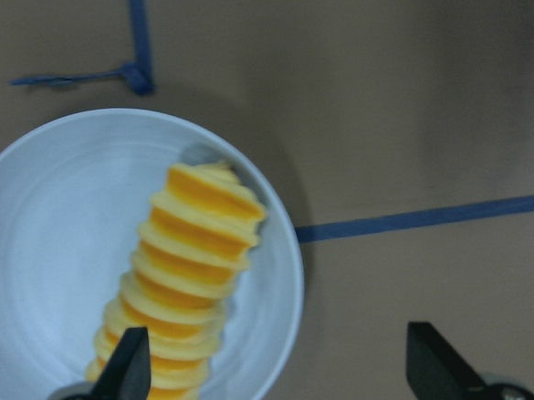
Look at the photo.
how far is the hand from the plate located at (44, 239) at the finger tips
I need it in centimetres. Answer in a sentence. That's about 16.7 cm.
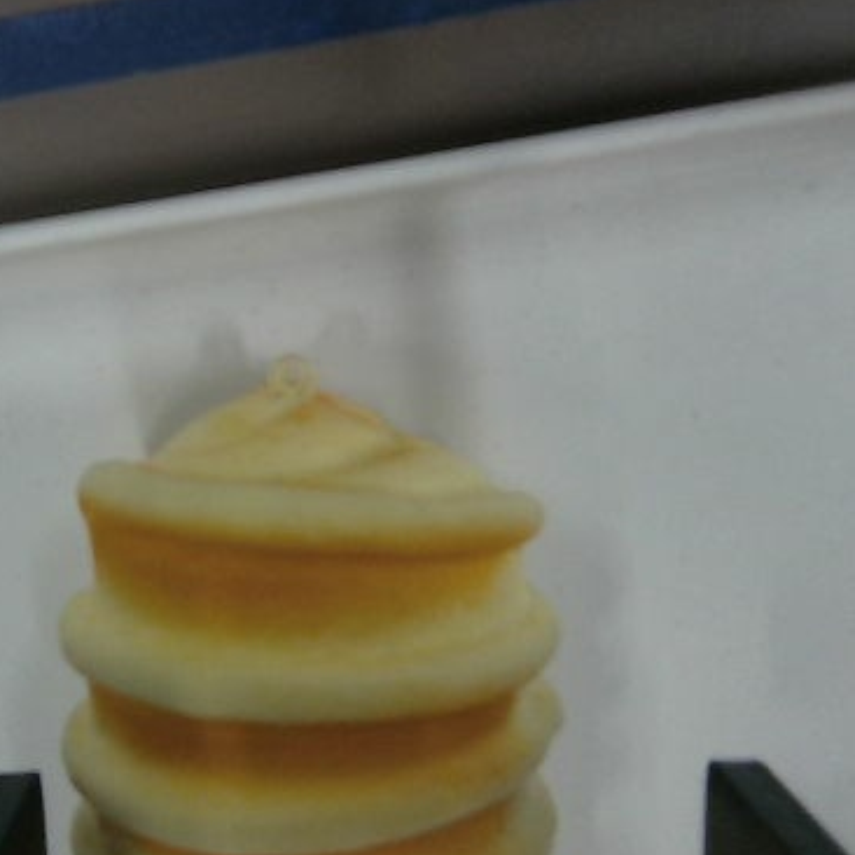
how far is the hand from the plate located at (732, 330) at the finger tips
I need it in centimetres. Answer in a sentence. That's about 8.4 cm.
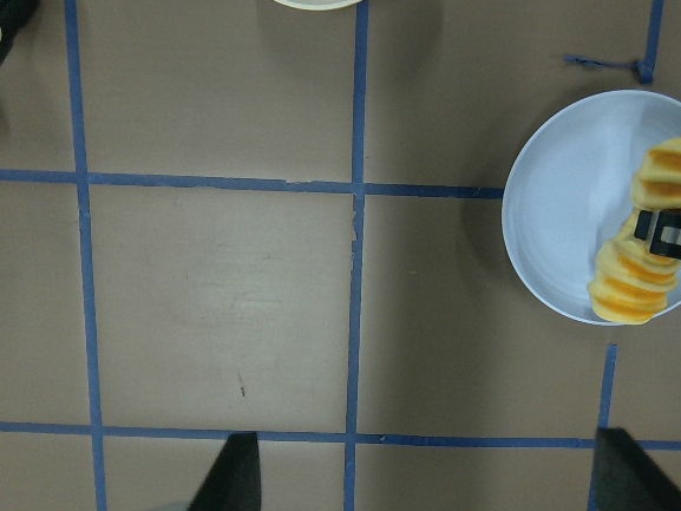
how far is the hand from the plate located at (568, 202) at the finger tips
I need it in centimetres. Answer in a sentence. That's about 36.7 cm.
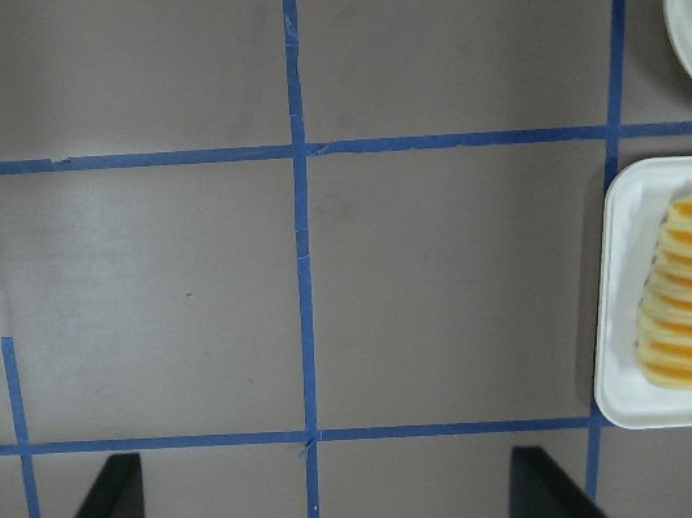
how far is the hand from the plate located at (637, 199) at the finger tips
I need it in centimetres. Answer in a sentence. That's about 41.3 cm.
